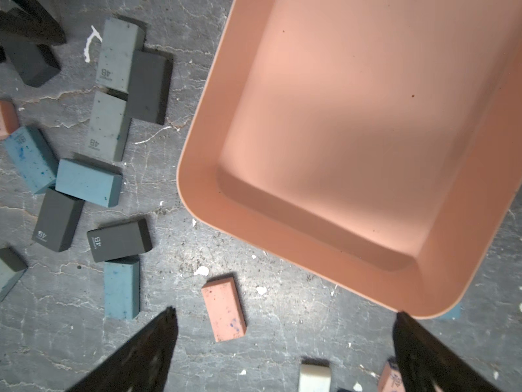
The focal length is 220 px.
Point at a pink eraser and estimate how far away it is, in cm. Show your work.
Position in the image: (224, 313)
Endpoints: (207, 313), (240, 303)
Apparent span = √((240 − 207)² + (313 − 303)²) = 34 px
Actual span ≈ 2.7 cm
Distance from the camera = focal length × actual span / apparent span = 220 × 2.7 / 34 = 17.5 cm
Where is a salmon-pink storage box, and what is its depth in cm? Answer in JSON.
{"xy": [359, 136], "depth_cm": 16.4}
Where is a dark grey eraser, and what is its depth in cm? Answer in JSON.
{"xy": [33, 66], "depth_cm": 16.1}
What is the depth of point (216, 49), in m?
0.165
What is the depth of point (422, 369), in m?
0.076
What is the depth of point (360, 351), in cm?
18.4
